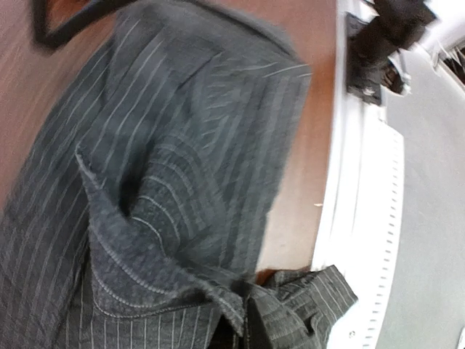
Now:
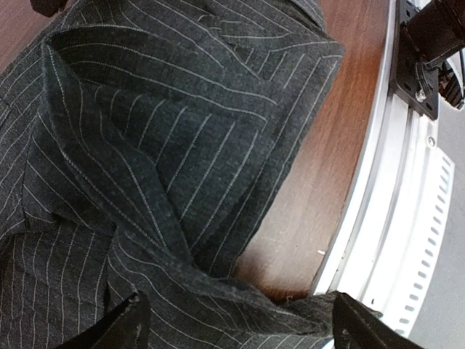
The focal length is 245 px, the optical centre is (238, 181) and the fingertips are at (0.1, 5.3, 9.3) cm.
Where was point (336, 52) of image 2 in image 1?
[306, 72]
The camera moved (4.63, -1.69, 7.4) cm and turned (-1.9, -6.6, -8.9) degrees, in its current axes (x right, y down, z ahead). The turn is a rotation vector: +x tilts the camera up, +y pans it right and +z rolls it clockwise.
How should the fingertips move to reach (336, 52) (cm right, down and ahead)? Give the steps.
Same point in image 1: (306, 72)
Lens distortion: too large to triangulate
Depth ≈ 15.6 cm
Right of the camera ≈ 7.3 cm
Down from the camera ≈ -9.7 cm
From the fingertips = (right, down, depth) - fingertips = (7.3, -9.7, 15.6) - (0.1, 5.3, 9.3) = (7.2, -15.0, 6.3) cm
Between the fingers? no
